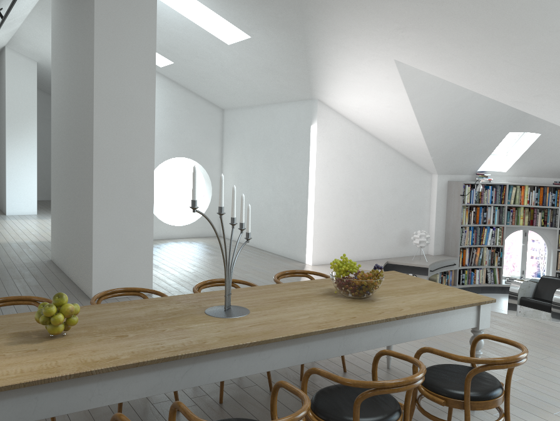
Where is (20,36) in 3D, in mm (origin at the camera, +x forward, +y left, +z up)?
(12025, 5584, 3760)

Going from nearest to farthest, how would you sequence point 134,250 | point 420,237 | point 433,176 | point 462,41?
point 462,41 < point 134,250 < point 420,237 < point 433,176

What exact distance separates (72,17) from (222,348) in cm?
583

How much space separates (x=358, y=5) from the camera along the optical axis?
547 cm

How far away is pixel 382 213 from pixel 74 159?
198 inches

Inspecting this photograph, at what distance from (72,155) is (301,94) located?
11.5 ft

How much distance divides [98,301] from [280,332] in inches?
61.9

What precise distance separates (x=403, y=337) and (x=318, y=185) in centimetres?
546

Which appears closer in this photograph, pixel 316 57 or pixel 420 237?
pixel 316 57

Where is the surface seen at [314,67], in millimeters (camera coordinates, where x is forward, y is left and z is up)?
(7430, -464, 1921)

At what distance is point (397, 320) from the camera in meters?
3.35

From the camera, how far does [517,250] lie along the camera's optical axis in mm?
25256

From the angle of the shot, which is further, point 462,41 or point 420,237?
point 420,237

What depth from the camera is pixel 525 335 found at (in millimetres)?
5568

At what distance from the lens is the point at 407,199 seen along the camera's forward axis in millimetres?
9758

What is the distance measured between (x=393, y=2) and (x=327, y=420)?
13.0ft

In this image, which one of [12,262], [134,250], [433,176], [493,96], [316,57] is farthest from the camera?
[433,176]

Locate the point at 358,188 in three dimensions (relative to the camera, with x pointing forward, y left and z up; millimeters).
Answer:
(9151, -1296, 368)

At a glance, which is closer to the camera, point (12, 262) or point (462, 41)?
point (462, 41)

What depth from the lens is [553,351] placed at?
513cm

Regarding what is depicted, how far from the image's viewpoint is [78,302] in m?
6.31

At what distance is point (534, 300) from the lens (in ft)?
26.4

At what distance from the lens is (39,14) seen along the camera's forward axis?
9960 millimetres
